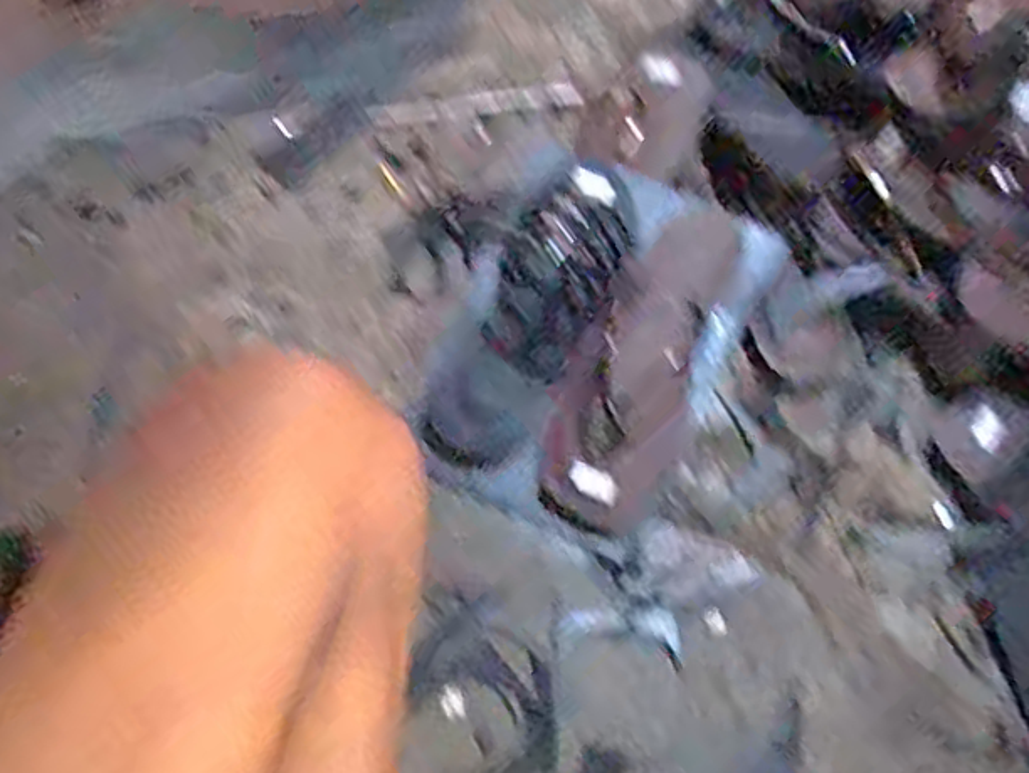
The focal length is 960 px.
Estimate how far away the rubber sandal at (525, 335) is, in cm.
63.3
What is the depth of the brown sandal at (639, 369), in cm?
64.3
